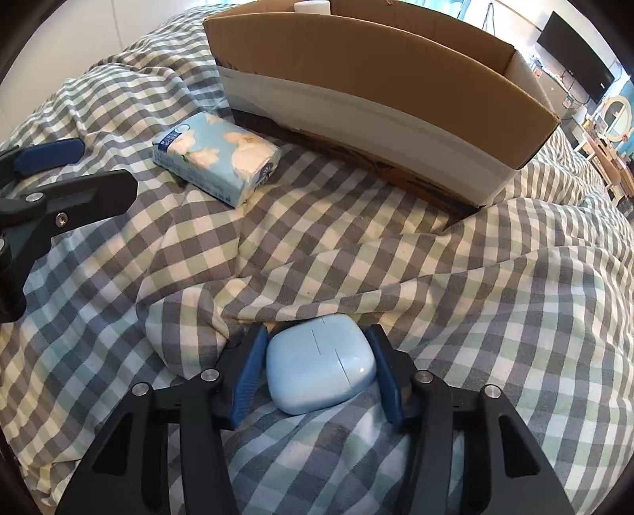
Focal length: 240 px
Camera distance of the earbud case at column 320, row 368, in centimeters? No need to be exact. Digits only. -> 9
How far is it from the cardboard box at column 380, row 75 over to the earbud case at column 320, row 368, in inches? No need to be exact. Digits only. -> 5
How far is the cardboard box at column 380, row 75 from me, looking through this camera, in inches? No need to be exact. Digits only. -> 3
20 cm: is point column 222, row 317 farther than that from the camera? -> Nope.
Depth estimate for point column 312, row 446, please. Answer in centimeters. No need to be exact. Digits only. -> 6
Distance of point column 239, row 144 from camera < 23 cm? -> Yep.
